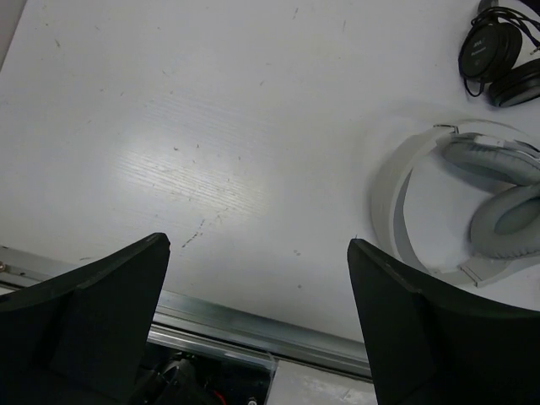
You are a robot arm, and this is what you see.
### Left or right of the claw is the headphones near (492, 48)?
right

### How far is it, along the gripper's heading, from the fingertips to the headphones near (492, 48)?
roughly 0.308 metres

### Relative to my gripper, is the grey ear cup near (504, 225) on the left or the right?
right

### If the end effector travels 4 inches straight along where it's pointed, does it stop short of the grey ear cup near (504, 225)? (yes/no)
yes

